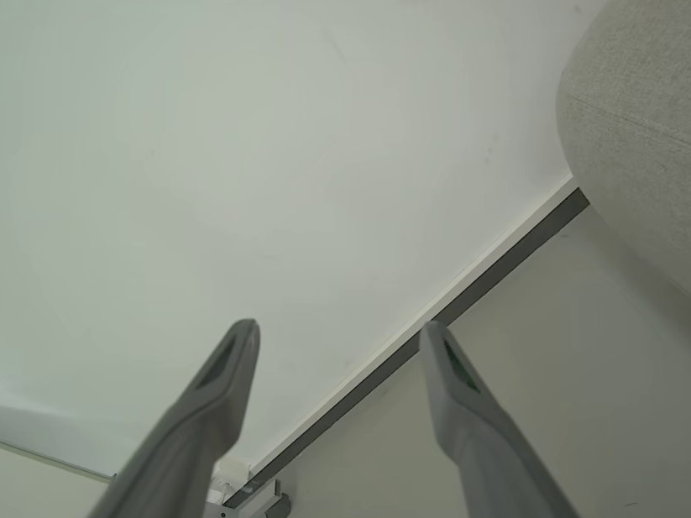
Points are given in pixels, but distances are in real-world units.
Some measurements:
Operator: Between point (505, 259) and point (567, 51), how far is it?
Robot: 32.3 cm
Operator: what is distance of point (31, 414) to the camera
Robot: 89.1 cm
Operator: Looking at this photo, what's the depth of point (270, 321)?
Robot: 79.0 cm
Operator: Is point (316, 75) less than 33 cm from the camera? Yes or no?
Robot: No
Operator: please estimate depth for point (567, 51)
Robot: 58.0 cm
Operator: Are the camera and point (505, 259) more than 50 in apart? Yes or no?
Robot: No
